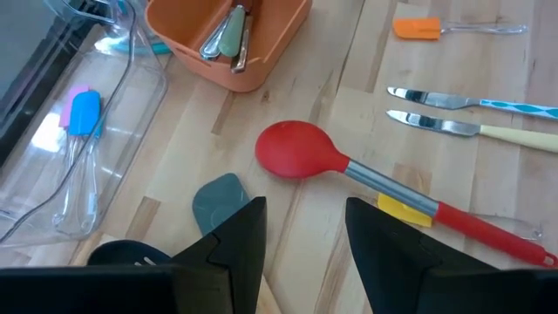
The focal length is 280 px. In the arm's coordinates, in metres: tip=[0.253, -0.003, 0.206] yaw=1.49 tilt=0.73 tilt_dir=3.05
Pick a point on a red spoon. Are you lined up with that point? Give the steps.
Red spoon: at (297, 153)
Going straight down, the gripper lands at: (290, 249)
Offset right in the image ≈ 0.007 m
Offset up in the image ≈ 0.094 m
Image right, in the arm's axes = (cos(yaw), sin(yaw)) = (cos(1.49), sin(1.49)) = (0.081, 0.997)
Image up, in the arm's axes = (-sin(yaw), cos(yaw)) = (-0.997, 0.081)
Move = offset right × image right + offset up × image up = 0.007 × (0.081, 0.997) + 0.094 × (-0.997, 0.081) = (-0.093, 0.015) m
Target = tip + move = (0.253, -0.003) + (-0.093, 0.015) = (0.160, 0.012) m
Length of the move = √((-0.093)² + 0.015²) = 0.094 m
Lined up (within 0.02 m)? 0.094 ≥ 0.02, so no
